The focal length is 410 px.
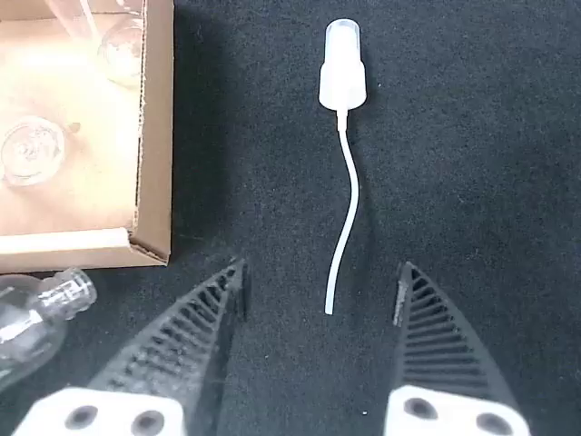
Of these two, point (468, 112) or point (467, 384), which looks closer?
point (467, 384)

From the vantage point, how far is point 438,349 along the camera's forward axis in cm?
9.3

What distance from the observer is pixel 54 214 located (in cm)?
20.5

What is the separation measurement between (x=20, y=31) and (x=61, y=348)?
0.578 ft

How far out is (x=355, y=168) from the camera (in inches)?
7.92

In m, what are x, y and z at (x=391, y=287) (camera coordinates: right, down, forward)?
(0.048, 0.033, 0.187)

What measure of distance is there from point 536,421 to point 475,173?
110mm

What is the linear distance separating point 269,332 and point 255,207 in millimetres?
59

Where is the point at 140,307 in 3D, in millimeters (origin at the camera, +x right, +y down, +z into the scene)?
(-68, 43, 193)

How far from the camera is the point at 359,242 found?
7.59 inches

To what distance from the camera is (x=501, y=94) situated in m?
0.21

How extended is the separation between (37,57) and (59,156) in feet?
0.20

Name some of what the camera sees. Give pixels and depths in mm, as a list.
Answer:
- box wall [156, 137]: 190 mm

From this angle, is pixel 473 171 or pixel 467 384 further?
pixel 473 171

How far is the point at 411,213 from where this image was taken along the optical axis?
19.4 centimetres

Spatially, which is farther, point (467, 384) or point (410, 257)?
point (410, 257)

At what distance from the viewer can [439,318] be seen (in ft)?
0.34

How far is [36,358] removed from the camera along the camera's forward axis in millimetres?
179
